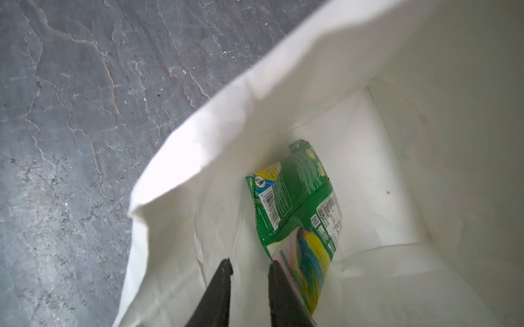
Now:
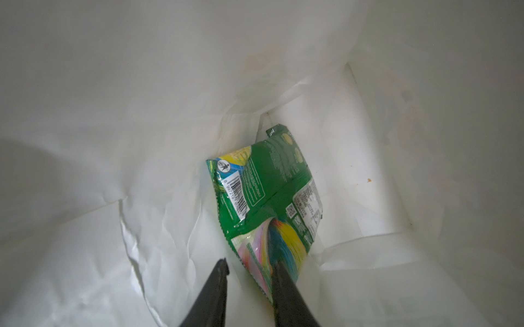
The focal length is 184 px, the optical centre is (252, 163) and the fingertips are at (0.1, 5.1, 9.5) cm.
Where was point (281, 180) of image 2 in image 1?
[306, 193]
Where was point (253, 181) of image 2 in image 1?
[282, 194]
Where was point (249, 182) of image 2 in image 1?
[279, 195]
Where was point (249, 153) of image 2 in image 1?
[279, 169]
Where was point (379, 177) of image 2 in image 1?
[398, 190]
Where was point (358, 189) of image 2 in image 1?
[377, 200]
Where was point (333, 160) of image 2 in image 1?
[351, 174]
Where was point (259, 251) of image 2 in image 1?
[290, 258]
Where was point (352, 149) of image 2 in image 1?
[371, 162]
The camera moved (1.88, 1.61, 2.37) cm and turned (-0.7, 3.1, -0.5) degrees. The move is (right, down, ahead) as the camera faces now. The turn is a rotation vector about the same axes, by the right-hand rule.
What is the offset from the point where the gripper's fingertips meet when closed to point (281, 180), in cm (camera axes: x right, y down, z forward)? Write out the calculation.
In image 1: (306, 193)
Lens distortion: small
With the camera's turn undone = (306, 193) rotated by (0.7, -3.1, 0.5) degrees = (295, 191)
Disparity in x = 295 − 281 = 14 px
Pixels from centre = 295 − 252 = 43 px
Depth = (focal length × move right − pixels from centre × move ahead) / disparity = (184 × 1.88 − 43 × 2.37) / 14 = (345.92 − 101.91) / 14 = 244.01 / 14 = 17.4 cm
Right of the camera = (x − centre x) × depth / focal length = (281 − 252) × 17.4 / 184 = 2.7 cm
Down from the camera = (y − centre y) × depth / focal length = (180 − 163) × 17.4 / 184 = 1.6 cm
From the fingertips = (right, down, depth) − fingertips = (2.7, 1.6, 17.4) − (0.1, 5.1, 9.5) = (2.6, -3.5, 7.9) cm
Would closing now pinch that exact spot? no
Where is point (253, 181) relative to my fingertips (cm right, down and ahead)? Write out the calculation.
In image 1: (282, 194)
Lens distortion: small
With the camera's turn undone = (282, 194) rotated by (0.7, -3.1, 0.5) degrees = (272, 192)
Disparity in x = 272 − 253 = 19 px
Pixels from centre = 272 − 252 = 20 px
Depth = (focal length × move right − pixels from centre × move ahead) / disparity = (184 × 1.88 − 20 × 2.37) / 19 = (345.92 − 47.4) / 19 = 298.52 / 19 = 15.7 cm
Right of the camera ≈ 0.0 cm
Down from the camera ≈ 1.4 cm
From the fingertips = (right, down, depth) − fingertips = (0.0, 1.4, 15.7) − (0.1, 5.1, 9.5) = (-0.1, -3.7, 6.2) cm
Would closing now pinch that exact spot? no
